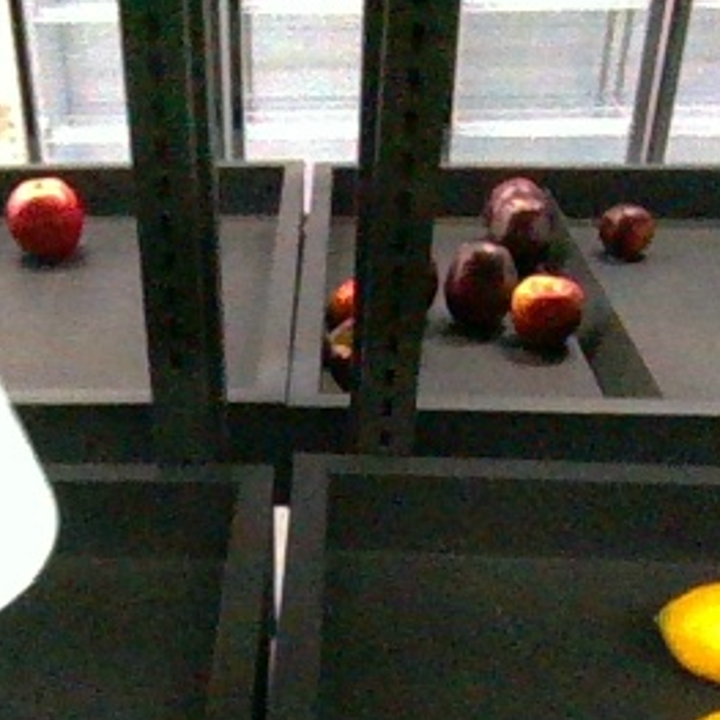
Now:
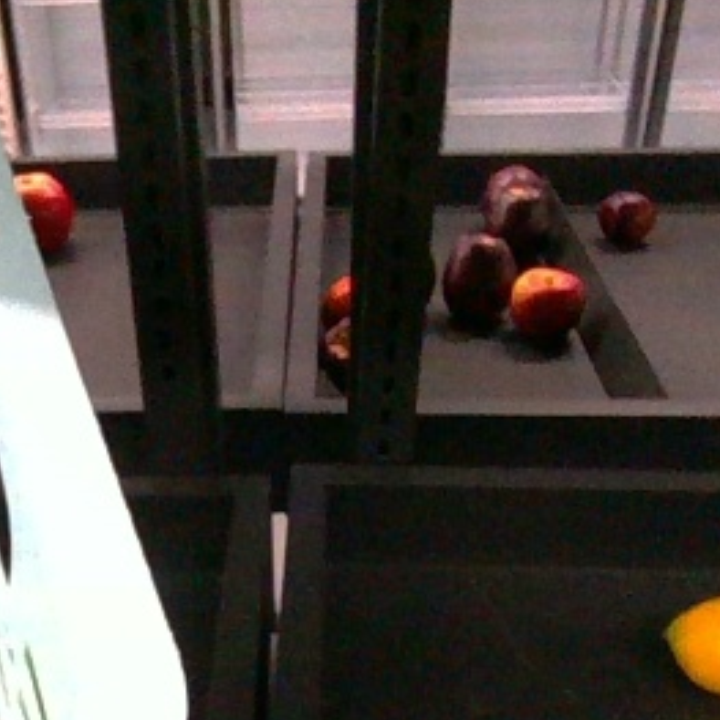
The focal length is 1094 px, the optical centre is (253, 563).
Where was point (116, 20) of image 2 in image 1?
[132, 24]
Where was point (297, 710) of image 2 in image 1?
[297, 682]
